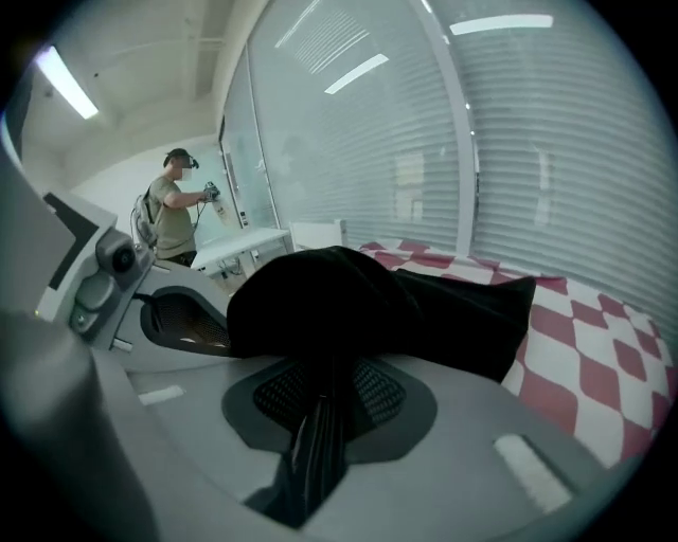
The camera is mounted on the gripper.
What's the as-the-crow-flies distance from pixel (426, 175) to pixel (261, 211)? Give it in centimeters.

Roughly 134.3 cm.

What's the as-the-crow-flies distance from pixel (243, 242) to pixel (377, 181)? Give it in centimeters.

Roughly 86.3 cm.

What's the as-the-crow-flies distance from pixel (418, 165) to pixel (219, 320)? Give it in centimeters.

Roughly 47.5 cm.

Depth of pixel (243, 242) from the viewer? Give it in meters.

Roughly 0.913 m.

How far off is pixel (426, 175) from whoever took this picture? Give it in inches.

Somewhere near 13.2 in.

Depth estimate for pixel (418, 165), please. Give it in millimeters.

Around 336 mm.

